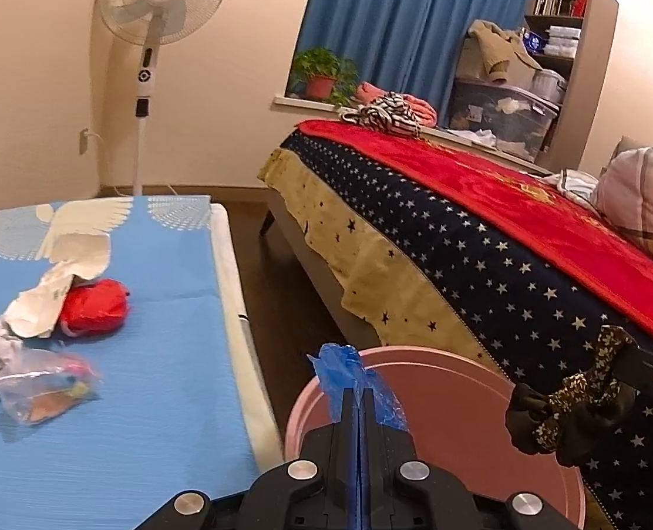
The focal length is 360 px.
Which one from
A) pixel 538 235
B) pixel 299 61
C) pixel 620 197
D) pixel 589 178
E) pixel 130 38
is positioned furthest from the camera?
pixel 299 61

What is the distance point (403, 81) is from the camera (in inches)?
85.97

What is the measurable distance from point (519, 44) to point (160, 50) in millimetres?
2300

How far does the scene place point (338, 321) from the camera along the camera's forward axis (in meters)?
0.688

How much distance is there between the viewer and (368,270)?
553 millimetres

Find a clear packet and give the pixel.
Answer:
[45,390]

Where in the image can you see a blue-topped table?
(66,489)

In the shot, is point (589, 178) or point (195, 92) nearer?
point (589, 178)

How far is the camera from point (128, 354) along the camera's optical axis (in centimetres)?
25.5

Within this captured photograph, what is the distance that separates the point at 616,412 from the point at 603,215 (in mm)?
917

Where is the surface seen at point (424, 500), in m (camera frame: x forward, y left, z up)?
(0.063, -0.020, -0.050)

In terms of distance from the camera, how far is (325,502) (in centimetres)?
6.7

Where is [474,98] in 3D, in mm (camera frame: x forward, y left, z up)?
(2159, -978, 1175)

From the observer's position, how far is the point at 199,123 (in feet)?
4.583

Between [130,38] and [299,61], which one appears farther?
[299,61]

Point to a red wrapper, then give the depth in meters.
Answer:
(95, 307), 0.260 meters

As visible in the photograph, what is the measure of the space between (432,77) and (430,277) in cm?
232.9

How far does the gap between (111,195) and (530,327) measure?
1.536m

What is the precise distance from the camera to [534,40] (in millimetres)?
2054

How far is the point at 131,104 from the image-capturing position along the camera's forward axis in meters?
1.244

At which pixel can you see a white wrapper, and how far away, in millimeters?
(60, 290), 254 millimeters
